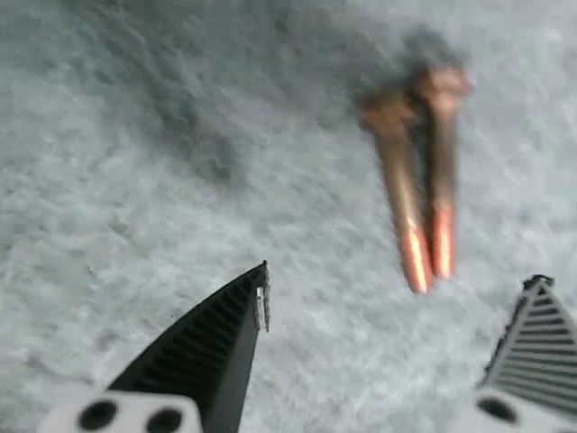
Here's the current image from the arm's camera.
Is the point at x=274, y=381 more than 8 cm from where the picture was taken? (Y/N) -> Y
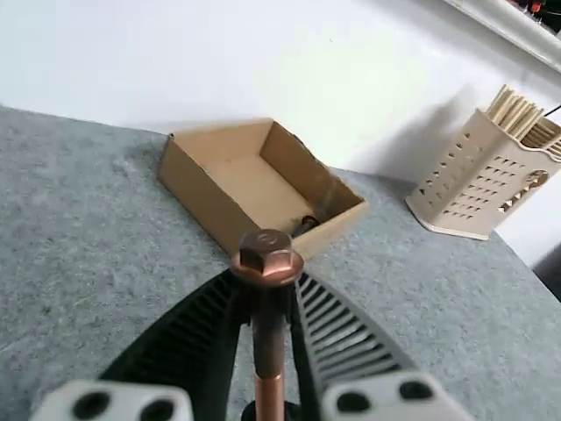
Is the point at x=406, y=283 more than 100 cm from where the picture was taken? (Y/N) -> N
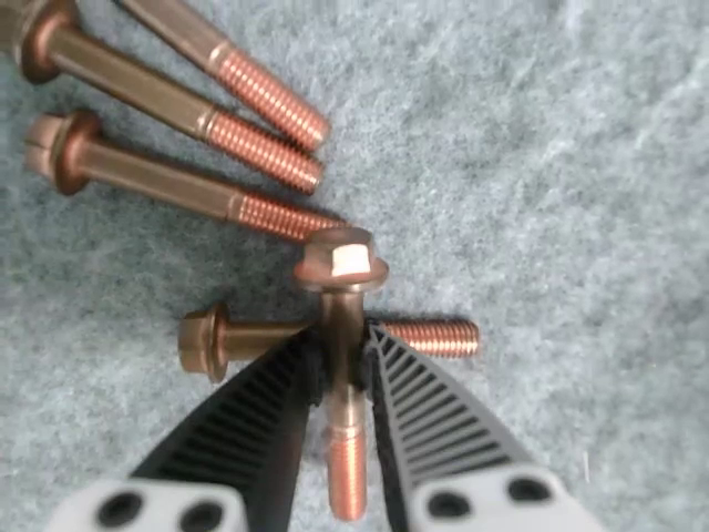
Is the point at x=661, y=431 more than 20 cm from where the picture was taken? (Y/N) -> N
